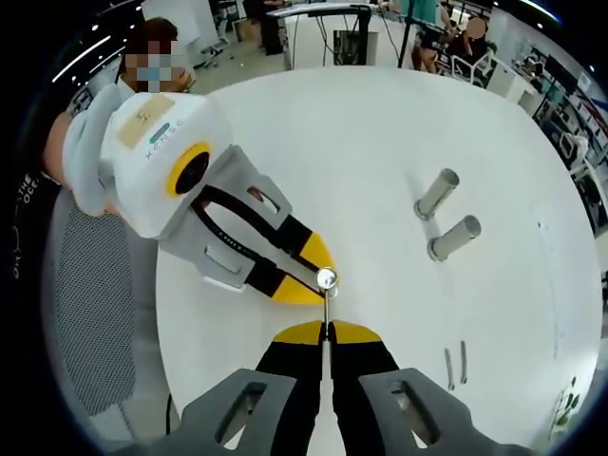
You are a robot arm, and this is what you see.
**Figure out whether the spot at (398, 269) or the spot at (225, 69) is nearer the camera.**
In the depth comparison of the spot at (225, 69) and the spot at (398, 269), the closer one is the spot at (398, 269).

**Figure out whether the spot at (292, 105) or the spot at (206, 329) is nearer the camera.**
In the depth comparison of the spot at (206, 329) and the spot at (292, 105), the closer one is the spot at (206, 329).

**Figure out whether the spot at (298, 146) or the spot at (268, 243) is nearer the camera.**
In the depth comparison of the spot at (268, 243) and the spot at (298, 146), the closer one is the spot at (268, 243).

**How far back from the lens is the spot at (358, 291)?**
The distance from the camera to the spot at (358, 291) comes out to 17cm.

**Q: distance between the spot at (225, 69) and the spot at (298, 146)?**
In the real scene, the spot at (225, 69) and the spot at (298, 146) are separated by 328cm, point to point.

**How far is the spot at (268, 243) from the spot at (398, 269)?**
Straight-line distance, the spot at (268, 243) to the spot at (398, 269): 13cm.

